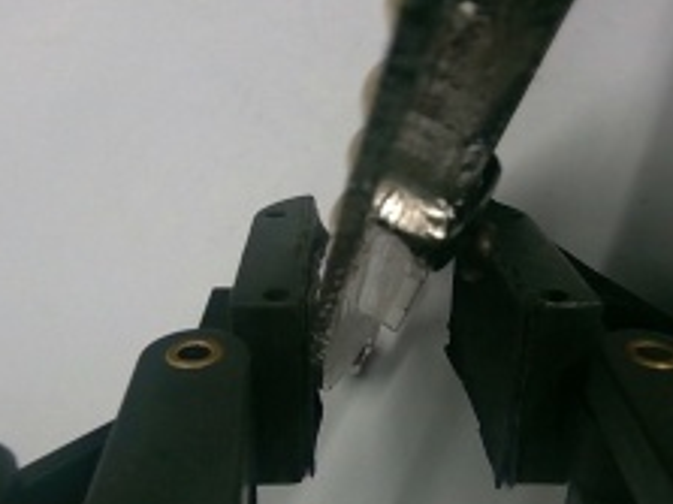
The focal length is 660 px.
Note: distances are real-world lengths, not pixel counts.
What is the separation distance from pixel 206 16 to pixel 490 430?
0.205 metres

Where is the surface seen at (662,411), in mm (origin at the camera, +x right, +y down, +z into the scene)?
(34, 16, 66)

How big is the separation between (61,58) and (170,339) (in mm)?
201

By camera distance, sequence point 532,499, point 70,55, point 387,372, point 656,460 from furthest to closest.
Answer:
point 70,55 → point 387,372 → point 532,499 → point 656,460

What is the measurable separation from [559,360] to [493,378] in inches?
0.45

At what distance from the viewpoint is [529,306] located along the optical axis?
80 millimetres

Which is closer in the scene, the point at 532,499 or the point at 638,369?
the point at 638,369

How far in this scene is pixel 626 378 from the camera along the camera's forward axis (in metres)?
0.071

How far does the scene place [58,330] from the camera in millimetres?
167

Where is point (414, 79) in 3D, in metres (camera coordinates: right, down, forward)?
(0.008, -0.018, 0.069)

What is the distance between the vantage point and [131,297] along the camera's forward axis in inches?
6.74

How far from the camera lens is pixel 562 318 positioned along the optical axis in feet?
0.261

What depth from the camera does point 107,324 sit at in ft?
0.547

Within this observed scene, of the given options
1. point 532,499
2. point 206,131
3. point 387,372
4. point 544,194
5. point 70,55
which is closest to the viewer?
point 532,499

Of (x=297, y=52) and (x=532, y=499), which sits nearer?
(x=532, y=499)

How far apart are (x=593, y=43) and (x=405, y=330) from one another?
0.391 feet

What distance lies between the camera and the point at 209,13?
250 mm

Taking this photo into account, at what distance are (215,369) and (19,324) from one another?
0.120 metres

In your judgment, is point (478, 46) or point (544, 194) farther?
point (544, 194)

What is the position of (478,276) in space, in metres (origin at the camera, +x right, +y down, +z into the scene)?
(0.021, 0.004, 0.098)

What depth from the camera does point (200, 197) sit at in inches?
7.47

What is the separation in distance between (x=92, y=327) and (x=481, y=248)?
11.1 centimetres

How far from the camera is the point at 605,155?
178 mm
